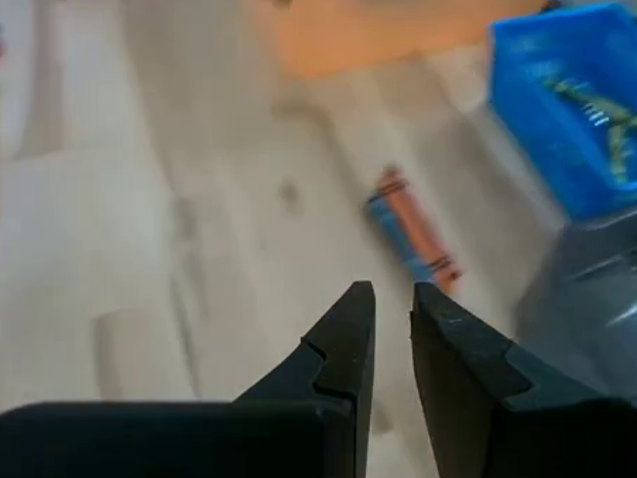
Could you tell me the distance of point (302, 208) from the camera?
295 millimetres

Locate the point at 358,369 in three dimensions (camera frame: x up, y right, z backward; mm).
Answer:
(-19, 6, -66)

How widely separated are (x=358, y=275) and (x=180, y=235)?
0.360ft

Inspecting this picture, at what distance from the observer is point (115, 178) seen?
306 millimetres

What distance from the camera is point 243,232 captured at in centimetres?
28.5

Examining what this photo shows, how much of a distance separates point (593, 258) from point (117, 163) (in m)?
0.309

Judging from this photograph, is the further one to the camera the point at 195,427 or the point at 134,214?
the point at 134,214

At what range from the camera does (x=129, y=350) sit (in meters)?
0.249

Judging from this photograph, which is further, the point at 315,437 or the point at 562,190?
the point at 562,190

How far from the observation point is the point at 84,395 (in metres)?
0.238

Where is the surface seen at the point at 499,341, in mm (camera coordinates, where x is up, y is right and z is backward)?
(-17, 30, -74)

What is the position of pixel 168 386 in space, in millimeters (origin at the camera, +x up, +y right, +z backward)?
(-74, -75, -239)

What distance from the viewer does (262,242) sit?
0.282m

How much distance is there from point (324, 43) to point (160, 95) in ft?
0.415

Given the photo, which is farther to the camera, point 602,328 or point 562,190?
point 562,190

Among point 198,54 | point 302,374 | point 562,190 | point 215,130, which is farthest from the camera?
point 198,54

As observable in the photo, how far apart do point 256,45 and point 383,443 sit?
1.019 feet

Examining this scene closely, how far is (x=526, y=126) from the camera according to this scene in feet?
0.997

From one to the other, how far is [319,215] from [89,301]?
0.138 metres

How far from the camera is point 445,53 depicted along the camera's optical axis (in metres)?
0.375

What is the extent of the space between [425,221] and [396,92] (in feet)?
0.407

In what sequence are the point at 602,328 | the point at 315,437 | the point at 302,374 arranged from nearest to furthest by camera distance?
the point at 315,437 < the point at 302,374 < the point at 602,328

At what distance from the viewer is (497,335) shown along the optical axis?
7.6cm
